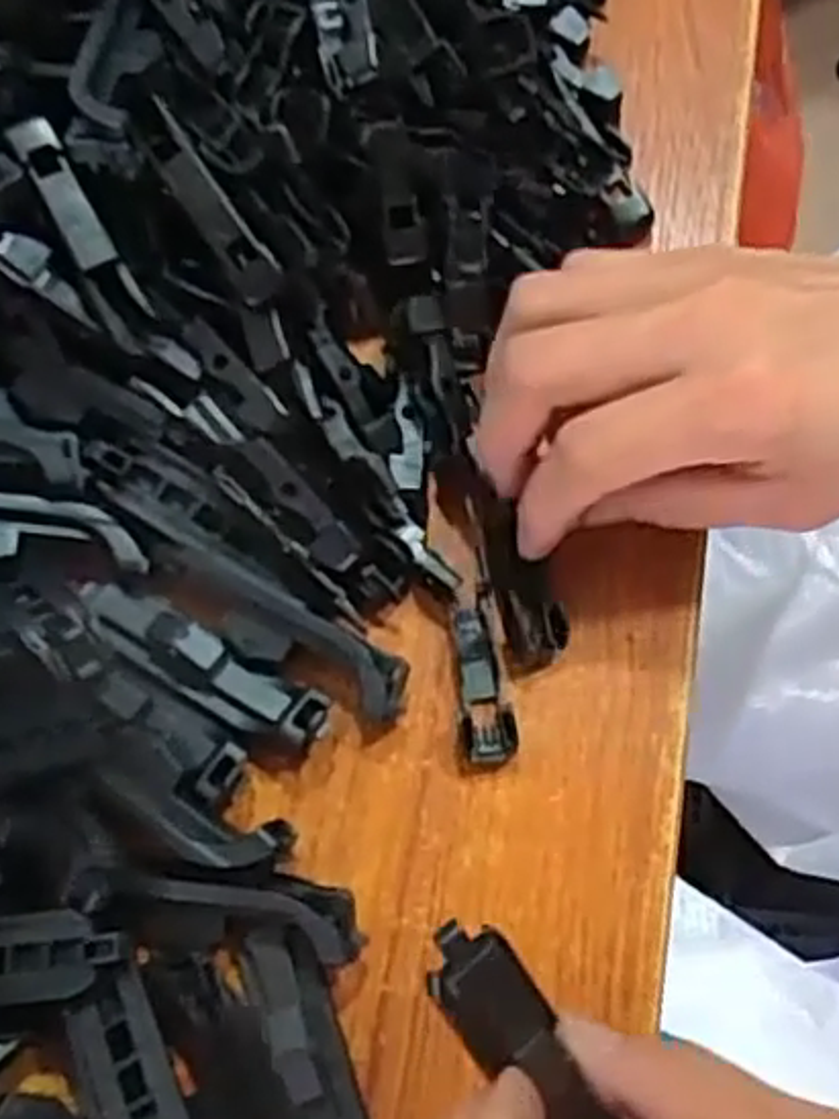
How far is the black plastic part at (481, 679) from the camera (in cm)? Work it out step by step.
Edges: (468, 595), (494, 767)
Actual size ≈ 4.4 cm
Size in the image = sqrt((494 - 468)^2 + (767 - 595)^2) = 174 px
Focal length ≈ 1170 px
Distance from the camera = focal length * actual size / size in the image = 1170 * 4.4 / 174 = 29.6 cm
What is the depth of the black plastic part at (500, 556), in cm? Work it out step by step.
Edges: (465, 454), (542, 667)
Actual size ≈ 5.9 cm
Size in the image = sqrt((542 - 465)^2 + (667 - 454)^2) = 226 px
Distance from the camera = focal length * actual size / size in the image = 1170 * 5.9 / 226 = 30.5 cm
